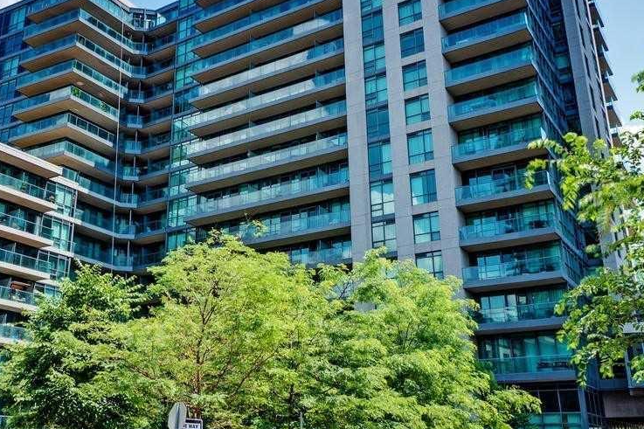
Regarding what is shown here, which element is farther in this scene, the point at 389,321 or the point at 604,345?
the point at 389,321

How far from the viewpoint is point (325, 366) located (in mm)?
19733

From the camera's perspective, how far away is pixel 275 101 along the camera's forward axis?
177 feet

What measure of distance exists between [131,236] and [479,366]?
37.2m

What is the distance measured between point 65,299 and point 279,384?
11.6 meters

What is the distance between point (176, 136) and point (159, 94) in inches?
241

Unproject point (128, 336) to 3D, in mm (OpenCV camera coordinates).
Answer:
(-5230, 3302, 18272)

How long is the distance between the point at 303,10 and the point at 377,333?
3840cm

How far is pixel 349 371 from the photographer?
19.6 metres

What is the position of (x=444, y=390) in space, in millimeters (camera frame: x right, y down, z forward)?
(4017, 5917, 23983)

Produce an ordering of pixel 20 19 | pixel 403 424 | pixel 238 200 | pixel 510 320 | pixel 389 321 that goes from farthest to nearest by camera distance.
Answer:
1. pixel 20 19
2. pixel 238 200
3. pixel 510 320
4. pixel 389 321
5. pixel 403 424

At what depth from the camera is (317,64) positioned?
53032 millimetres

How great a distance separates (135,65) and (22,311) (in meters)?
29.7

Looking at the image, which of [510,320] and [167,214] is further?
[167,214]

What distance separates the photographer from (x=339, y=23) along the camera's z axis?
174 ft

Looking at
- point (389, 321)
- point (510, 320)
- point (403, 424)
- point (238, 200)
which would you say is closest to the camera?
point (403, 424)

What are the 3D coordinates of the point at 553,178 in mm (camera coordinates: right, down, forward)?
(13998, -2223, 44303)

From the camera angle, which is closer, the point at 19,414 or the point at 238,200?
the point at 19,414

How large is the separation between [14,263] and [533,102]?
36768 mm

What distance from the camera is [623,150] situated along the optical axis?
12.3 metres

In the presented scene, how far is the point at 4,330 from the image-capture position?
4456cm

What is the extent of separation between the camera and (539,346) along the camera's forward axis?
41.8 m

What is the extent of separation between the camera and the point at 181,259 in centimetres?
1970
